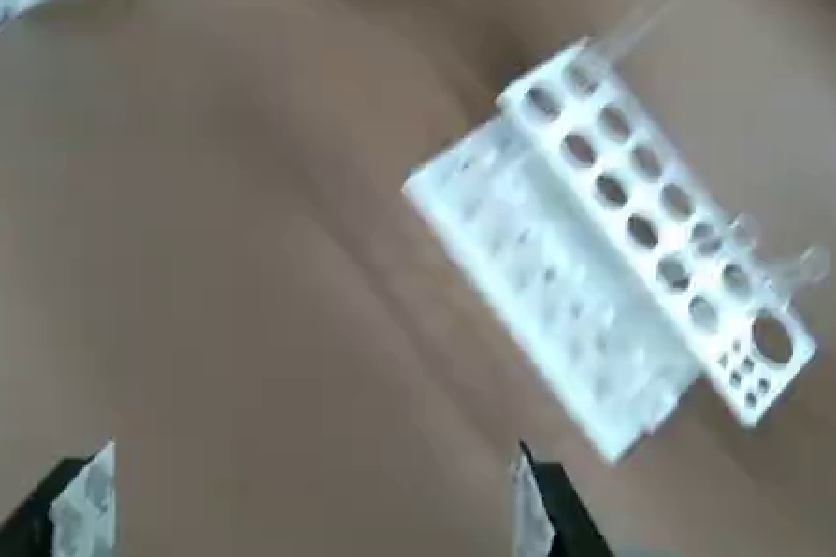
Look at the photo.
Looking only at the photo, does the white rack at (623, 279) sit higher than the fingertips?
Yes
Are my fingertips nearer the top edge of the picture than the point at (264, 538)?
Yes
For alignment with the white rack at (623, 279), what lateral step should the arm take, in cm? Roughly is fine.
Right by 19 cm
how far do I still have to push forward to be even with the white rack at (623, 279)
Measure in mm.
341 mm
